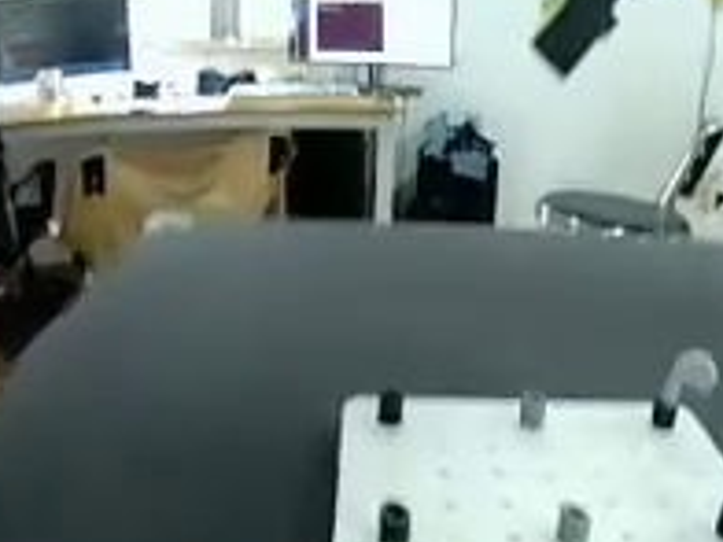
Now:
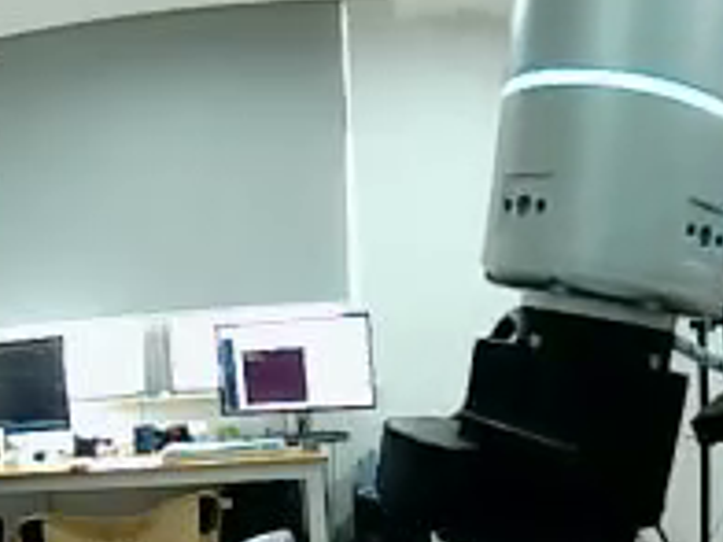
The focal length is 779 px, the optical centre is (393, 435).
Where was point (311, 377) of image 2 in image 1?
[388, 31]
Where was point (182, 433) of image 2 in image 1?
[249, 77]
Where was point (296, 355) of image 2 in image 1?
[374, 9]
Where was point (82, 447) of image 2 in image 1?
[143, 90]
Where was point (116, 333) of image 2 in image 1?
out of view
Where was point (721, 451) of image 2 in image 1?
out of view
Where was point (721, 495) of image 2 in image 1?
out of view
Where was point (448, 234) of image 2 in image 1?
out of view
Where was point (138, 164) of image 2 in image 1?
out of view
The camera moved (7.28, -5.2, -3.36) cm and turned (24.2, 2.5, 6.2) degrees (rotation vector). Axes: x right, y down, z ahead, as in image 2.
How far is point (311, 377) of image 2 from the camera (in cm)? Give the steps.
In image 1: (388, 31)
Lens distortion: too large to triangulate
Depth ~ 269.4 cm
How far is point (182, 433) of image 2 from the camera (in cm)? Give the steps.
In image 1: (249, 77)
Lens distortion: too large to triangulate
Depth ~ 264.9 cm
